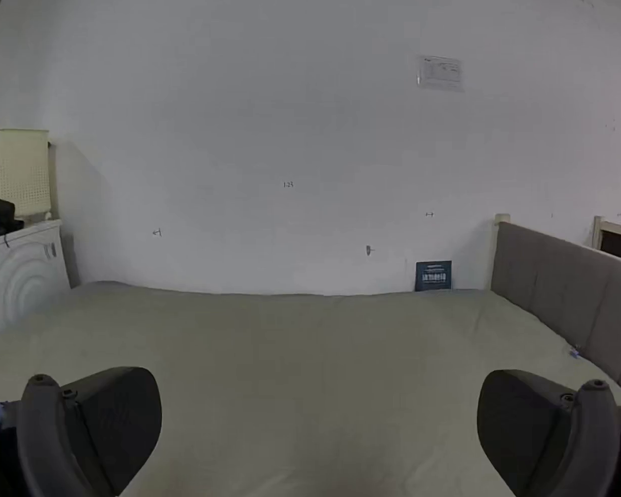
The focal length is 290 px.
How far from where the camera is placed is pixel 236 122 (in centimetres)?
110.1

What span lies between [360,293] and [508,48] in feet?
4.703

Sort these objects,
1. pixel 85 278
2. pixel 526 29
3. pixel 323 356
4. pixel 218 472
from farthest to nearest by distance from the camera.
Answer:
pixel 85 278, pixel 526 29, pixel 323 356, pixel 218 472

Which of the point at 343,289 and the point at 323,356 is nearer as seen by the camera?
the point at 323,356

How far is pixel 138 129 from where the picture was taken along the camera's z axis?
1116 mm

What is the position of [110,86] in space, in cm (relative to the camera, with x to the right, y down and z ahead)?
(-102.4, -79.2, 106.2)

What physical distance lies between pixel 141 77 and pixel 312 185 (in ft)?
3.255

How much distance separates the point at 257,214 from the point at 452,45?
1.186 meters

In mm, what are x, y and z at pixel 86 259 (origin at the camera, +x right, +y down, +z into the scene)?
(-1250, 80, 1288)

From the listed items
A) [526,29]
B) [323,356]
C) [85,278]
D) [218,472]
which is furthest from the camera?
[85,278]

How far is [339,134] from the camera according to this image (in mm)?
1104

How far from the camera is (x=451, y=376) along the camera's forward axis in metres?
0.615

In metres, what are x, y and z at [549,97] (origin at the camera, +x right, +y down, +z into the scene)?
(1.231, -0.763, 0.987)

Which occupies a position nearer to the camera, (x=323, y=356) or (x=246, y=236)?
(x=323, y=356)

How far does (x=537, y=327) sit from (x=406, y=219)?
68.3 centimetres

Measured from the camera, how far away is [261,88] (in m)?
1.065

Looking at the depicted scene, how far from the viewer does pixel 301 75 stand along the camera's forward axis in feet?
3.434

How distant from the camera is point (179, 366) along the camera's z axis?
688mm

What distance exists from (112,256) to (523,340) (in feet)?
5.859

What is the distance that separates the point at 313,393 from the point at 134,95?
4.712 feet

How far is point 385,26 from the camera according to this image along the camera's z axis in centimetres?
97.6

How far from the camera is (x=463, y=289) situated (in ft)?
3.756
